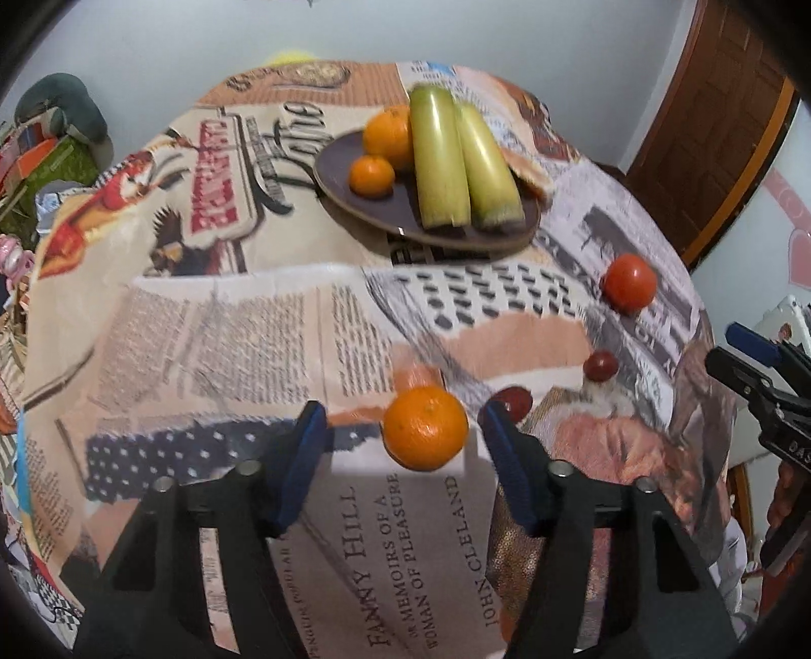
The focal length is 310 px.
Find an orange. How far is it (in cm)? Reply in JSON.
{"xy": [426, 422], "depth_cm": 12.1}
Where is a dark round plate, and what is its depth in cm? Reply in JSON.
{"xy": [395, 214], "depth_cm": 21.5}
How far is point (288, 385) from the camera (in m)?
0.146
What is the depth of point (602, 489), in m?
0.061
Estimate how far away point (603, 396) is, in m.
0.176
